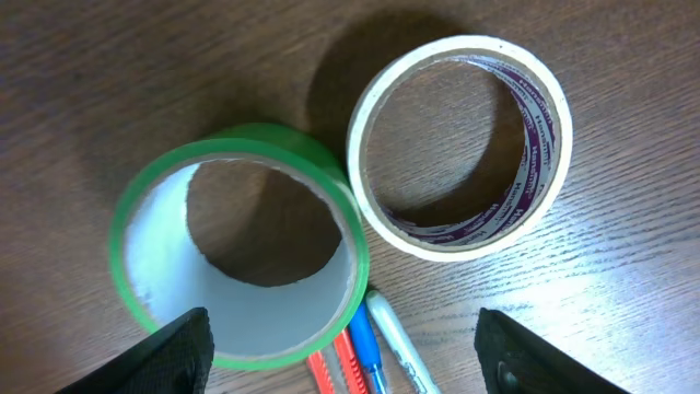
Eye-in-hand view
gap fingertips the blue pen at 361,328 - 0.094 m
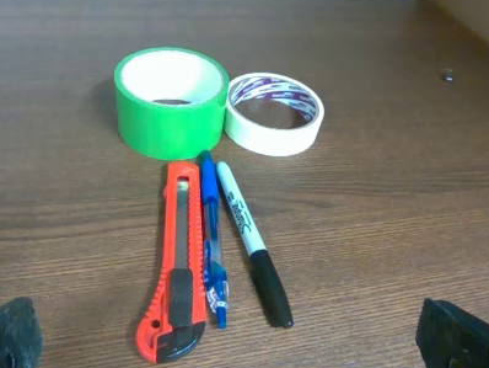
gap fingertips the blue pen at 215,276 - 0.149 m
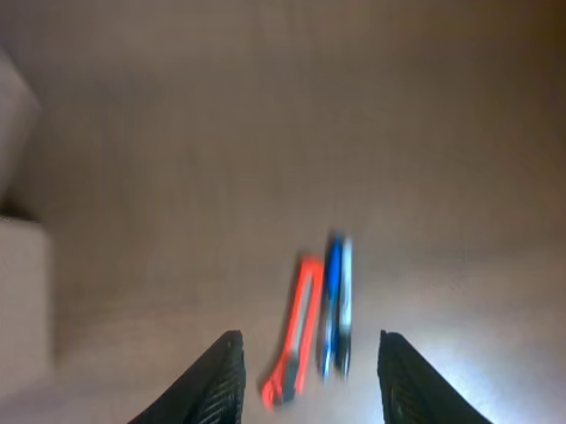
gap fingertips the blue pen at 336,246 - 0.299 m
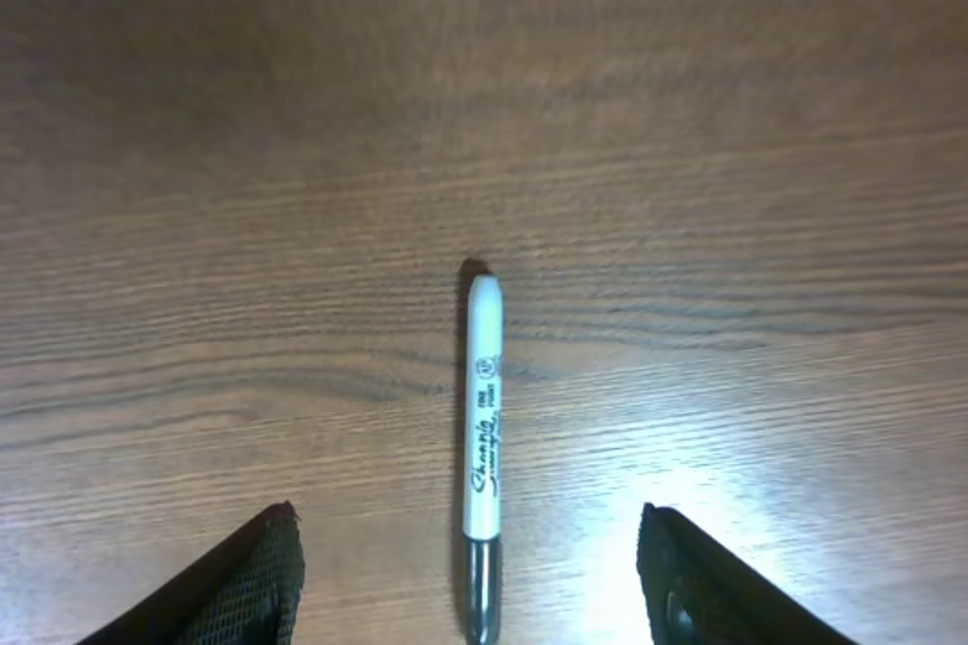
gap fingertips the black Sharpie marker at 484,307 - 0.095 m
